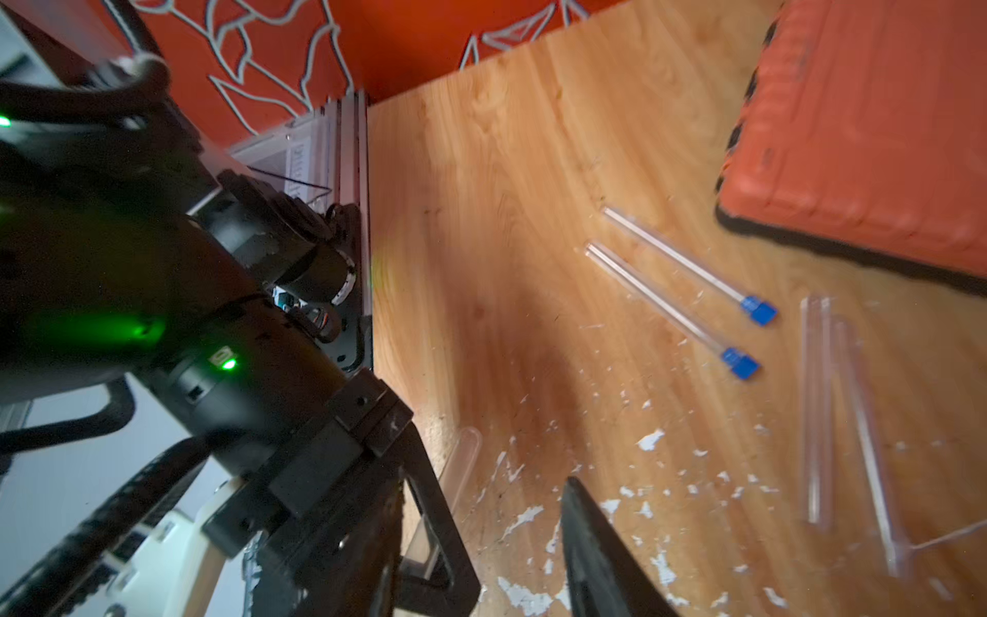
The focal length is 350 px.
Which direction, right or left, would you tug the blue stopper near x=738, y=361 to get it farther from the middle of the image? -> right
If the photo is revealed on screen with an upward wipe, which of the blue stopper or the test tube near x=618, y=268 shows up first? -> the blue stopper
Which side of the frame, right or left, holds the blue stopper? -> right
